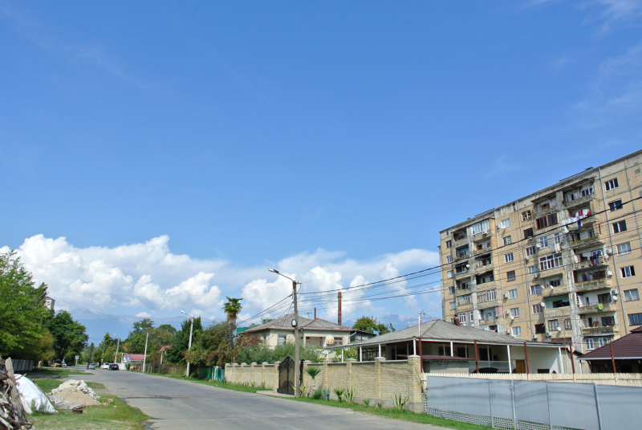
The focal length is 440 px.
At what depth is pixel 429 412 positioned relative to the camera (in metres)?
18.8

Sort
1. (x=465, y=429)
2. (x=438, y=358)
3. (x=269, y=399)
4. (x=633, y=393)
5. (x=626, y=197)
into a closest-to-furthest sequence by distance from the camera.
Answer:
(x=633, y=393)
(x=465, y=429)
(x=438, y=358)
(x=269, y=399)
(x=626, y=197)

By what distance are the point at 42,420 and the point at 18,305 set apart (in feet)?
84.3

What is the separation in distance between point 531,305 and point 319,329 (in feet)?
85.8

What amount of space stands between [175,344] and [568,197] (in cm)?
5618

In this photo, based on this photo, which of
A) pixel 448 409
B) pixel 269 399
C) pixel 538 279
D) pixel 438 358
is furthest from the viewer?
pixel 538 279

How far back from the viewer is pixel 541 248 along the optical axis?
53.3 m

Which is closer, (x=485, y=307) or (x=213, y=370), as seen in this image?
(x=213, y=370)

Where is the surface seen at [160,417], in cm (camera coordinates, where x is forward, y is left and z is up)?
(1695, 618, -781)

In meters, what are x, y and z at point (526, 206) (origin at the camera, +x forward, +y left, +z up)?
(56.69, -26.58, 1.04)

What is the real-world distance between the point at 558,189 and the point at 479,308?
19148 millimetres

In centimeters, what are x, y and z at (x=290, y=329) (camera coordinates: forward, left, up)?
(5506, 388, -1429)

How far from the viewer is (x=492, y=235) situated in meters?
60.8

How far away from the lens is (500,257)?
195 feet

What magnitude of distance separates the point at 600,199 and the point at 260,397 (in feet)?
135

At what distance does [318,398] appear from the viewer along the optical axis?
1051 inches

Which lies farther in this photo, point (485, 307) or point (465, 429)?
point (485, 307)

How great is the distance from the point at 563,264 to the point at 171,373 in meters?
57.5

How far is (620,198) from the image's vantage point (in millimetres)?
45156

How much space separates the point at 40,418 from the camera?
46.0 feet

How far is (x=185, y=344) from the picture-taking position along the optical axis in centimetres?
6247

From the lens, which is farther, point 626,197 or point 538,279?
point 538,279

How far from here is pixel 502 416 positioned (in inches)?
612
